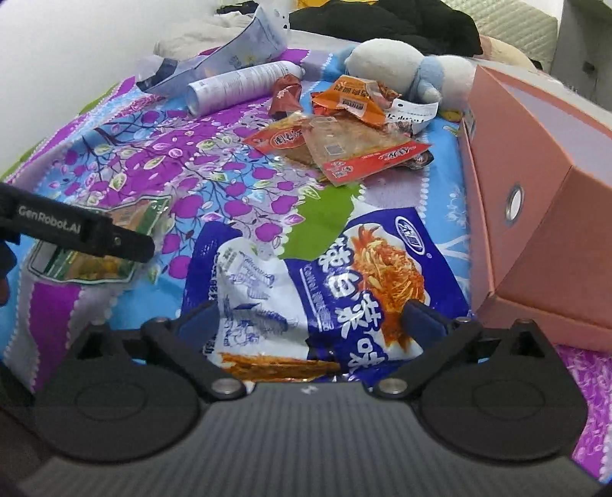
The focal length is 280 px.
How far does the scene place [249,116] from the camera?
0.359 m

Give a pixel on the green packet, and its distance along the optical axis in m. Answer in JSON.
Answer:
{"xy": [92, 268], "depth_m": 0.171}

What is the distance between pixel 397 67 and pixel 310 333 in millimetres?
405

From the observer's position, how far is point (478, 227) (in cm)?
19.1

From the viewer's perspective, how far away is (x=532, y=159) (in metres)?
0.117

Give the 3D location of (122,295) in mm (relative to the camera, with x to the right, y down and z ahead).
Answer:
(-127, 40, 159)

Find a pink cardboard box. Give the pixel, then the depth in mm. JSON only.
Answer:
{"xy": [536, 191], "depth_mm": 109}

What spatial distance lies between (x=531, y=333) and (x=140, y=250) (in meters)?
0.207

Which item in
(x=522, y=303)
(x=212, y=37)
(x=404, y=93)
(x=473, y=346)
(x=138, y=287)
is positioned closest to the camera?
(x=473, y=346)

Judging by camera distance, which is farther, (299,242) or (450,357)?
(299,242)

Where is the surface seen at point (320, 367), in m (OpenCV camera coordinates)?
(0.004, 0.061, 0.123)

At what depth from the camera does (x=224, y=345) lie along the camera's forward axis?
0.125m

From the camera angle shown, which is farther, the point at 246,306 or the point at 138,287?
the point at 138,287

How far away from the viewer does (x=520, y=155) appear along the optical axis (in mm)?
135

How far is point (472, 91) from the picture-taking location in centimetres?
29.4

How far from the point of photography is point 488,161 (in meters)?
0.200

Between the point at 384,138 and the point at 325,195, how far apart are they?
0.120m

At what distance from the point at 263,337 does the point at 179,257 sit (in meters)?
0.094

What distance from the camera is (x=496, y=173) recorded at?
176mm
